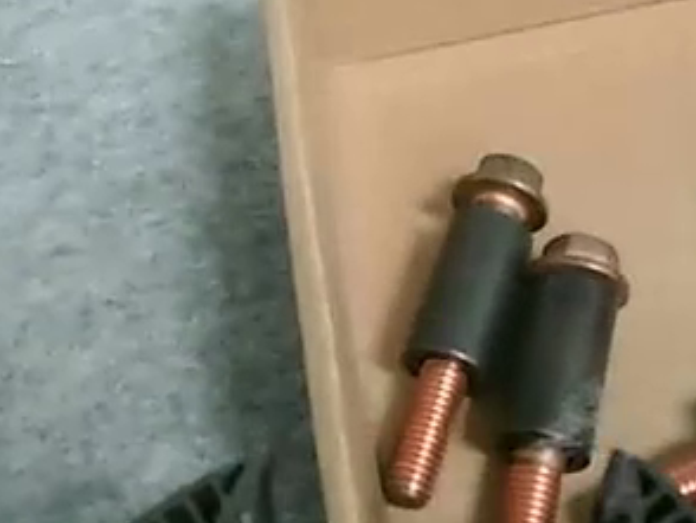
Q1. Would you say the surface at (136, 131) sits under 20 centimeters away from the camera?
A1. no

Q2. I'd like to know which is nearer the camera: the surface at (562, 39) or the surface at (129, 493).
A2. the surface at (129, 493)

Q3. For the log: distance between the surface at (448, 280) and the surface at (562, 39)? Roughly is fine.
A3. 9 centimeters

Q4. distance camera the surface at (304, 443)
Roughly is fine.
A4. 21 centimeters

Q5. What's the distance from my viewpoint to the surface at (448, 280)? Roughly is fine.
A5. 21 centimeters

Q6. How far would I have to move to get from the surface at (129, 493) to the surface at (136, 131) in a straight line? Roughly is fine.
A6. 10 centimeters

